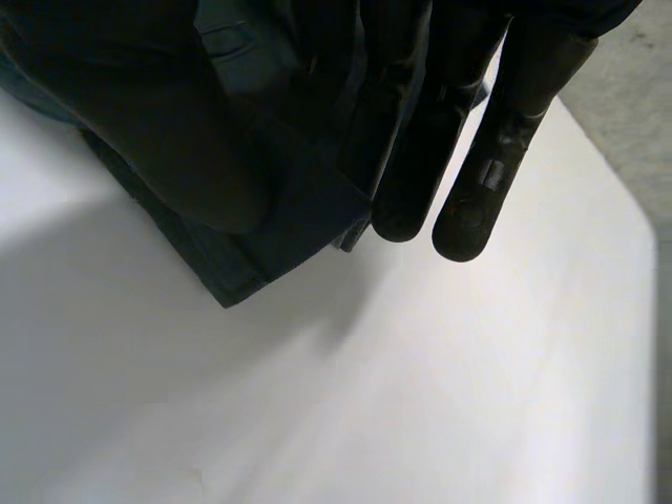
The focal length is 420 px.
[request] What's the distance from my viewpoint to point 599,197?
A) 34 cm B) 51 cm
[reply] B
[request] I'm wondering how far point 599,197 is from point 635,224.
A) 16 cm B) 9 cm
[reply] B
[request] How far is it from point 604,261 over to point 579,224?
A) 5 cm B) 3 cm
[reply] A
